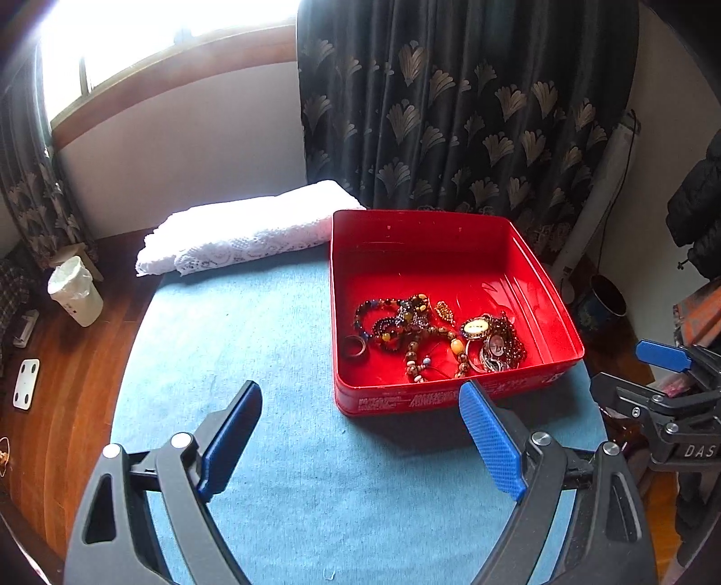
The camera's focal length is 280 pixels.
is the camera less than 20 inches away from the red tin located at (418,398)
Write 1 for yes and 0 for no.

1

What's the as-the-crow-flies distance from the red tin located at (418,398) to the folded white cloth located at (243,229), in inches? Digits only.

11.8

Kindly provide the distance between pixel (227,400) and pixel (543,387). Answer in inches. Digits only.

13.4

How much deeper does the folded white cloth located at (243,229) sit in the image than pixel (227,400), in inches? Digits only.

4.0

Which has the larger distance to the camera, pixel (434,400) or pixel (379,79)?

pixel (379,79)

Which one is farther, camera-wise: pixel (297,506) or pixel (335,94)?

pixel (335,94)

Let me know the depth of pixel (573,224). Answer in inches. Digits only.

38.2

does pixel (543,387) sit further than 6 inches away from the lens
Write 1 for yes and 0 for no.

1

